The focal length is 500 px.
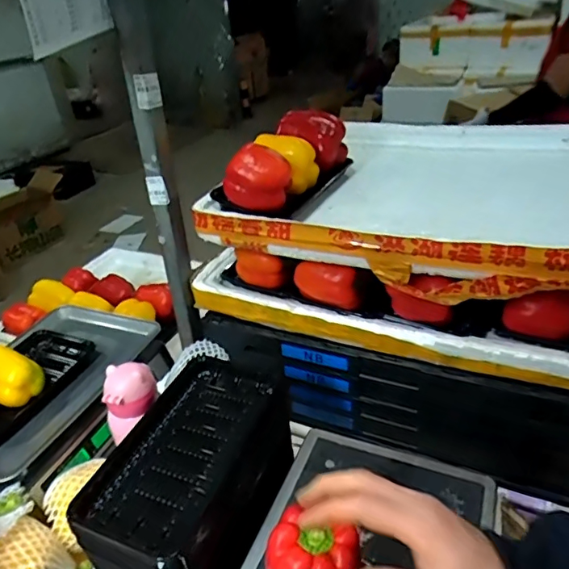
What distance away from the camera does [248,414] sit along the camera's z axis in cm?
57.7

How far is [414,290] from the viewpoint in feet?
1.952

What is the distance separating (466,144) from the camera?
2.826 ft

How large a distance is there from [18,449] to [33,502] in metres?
0.084

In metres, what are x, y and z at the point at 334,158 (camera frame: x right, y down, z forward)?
(0.079, -0.199, 0.785)

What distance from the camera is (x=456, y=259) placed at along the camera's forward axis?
0.546 metres

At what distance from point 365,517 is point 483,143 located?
2.341 feet

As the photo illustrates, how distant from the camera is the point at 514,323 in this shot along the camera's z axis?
592mm

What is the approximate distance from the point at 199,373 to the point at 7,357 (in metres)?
0.298

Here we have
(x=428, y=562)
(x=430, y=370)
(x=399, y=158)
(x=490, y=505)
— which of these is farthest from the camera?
(x=399, y=158)

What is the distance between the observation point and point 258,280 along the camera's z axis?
73.4 cm

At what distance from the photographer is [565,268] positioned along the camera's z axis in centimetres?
50.4

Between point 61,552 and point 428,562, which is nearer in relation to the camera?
point 428,562

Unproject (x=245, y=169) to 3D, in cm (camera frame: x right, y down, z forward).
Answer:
(-5.1, -15.0, 65.2)

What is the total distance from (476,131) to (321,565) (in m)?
0.729

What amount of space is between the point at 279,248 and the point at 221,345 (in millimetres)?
204

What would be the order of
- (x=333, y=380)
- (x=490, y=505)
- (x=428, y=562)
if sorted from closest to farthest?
1. (x=428, y=562)
2. (x=490, y=505)
3. (x=333, y=380)

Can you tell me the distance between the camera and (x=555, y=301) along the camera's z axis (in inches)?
22.18

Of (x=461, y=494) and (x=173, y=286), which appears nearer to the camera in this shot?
(x=461, y=494)

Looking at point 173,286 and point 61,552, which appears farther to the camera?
point 173,286

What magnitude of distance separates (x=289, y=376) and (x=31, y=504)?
1.190 feet

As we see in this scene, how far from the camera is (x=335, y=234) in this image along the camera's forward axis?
59.6cm

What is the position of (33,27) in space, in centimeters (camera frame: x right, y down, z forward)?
(-24.3, -24.9, 48.2)
